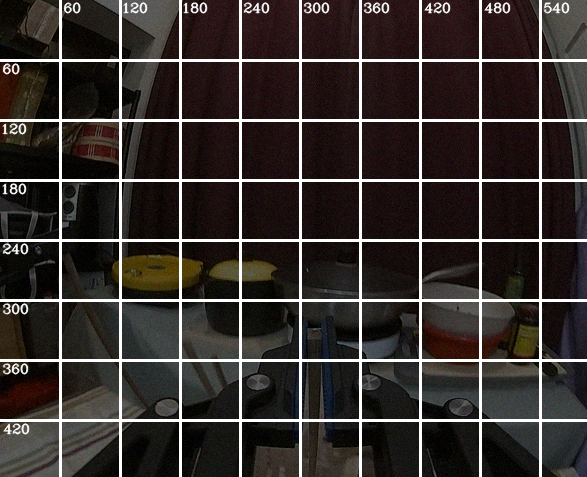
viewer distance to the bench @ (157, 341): 24.3 inches.
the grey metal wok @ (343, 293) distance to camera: 19.4 inches.
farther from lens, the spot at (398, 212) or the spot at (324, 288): The spot at (398, 212).
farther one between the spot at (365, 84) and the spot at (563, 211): The spot at (365, 84).
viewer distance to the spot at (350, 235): 37.6 inches.
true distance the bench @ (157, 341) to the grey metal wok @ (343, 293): 17.9 inches.
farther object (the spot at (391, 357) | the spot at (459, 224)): The spot at (459, 224).
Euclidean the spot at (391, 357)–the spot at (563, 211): 25.7 inches.
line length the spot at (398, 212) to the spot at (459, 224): 8.2 inches.
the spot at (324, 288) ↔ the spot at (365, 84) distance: 29.9 inches.
